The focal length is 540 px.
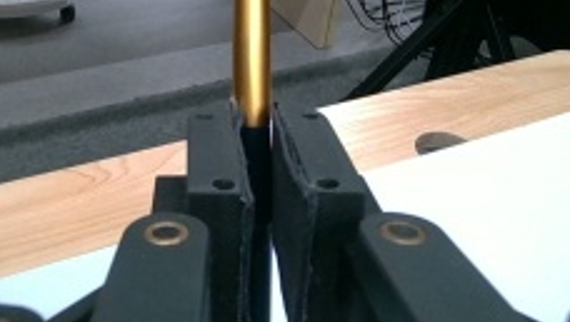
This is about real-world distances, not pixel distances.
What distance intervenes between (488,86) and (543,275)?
23.4 centimetres

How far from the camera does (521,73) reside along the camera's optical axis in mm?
550

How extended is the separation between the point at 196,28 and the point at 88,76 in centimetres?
42.7

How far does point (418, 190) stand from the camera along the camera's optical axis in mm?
376

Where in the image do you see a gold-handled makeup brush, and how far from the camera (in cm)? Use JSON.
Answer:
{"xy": [248, 16], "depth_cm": 9.4}

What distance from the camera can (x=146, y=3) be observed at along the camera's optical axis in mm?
1847

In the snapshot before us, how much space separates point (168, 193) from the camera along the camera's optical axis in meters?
0.089

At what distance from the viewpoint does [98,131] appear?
51.51 inches

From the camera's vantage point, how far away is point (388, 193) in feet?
1.217

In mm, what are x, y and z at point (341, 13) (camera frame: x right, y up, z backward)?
(175, 473, -1751)

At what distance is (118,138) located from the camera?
1.298 meters

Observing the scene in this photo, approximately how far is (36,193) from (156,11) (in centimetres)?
158.2

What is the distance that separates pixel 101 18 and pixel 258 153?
5.916 ft

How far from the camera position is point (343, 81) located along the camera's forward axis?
1651 millimetres

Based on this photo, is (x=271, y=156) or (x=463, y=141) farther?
(x=463, y=141)

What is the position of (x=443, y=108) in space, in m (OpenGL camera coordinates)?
(0.133, 0.046, -0.488)

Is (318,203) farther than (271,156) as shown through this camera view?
No

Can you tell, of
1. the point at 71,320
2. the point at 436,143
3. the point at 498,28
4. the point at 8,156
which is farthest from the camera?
the point at 498,28
